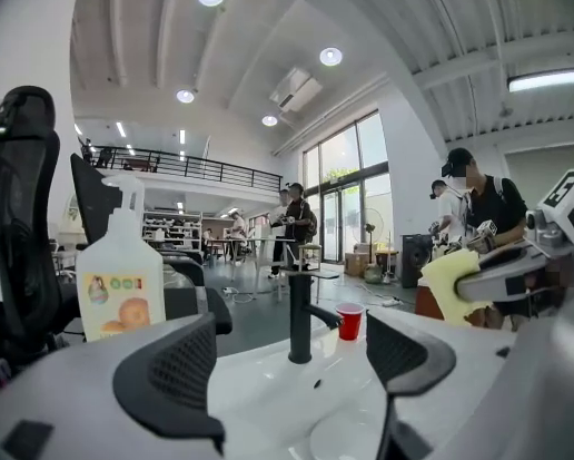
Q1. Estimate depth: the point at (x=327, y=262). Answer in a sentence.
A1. The range from the camera to the point at (x=327, y=262) is 5.22 m.

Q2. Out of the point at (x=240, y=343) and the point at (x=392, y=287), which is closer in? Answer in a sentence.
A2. Comparing the point at (x=240, y=343) with the point at (x=392, y=287), the nearer to the camera is the point at (x=240, y=343).

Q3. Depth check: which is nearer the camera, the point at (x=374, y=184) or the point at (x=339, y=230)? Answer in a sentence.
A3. In the depth comparison of the point at (x=374, y=184) and the point at (x=339, y=230), the closer one is the point at (x=374, y=184).

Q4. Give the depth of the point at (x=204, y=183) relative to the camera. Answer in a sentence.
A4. From where the picture was taken, the point at (x=204, y=183) is about 5.13 m away.

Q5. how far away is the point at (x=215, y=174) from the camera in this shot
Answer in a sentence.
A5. The point at (x=215, y=174) has a depth from the camera of 5.46 m.

